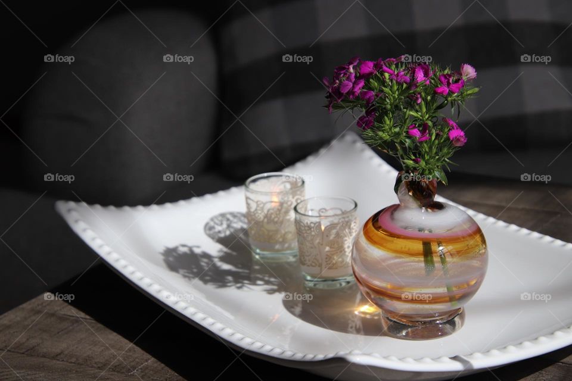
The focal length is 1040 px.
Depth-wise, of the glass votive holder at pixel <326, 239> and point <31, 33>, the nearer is the glass votive holder at pixel <326, 239>.
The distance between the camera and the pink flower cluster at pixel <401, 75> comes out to 69.8 cm.
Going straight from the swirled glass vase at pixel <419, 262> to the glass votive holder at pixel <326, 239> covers 10.5 cm.
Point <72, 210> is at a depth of 87.1 cm.
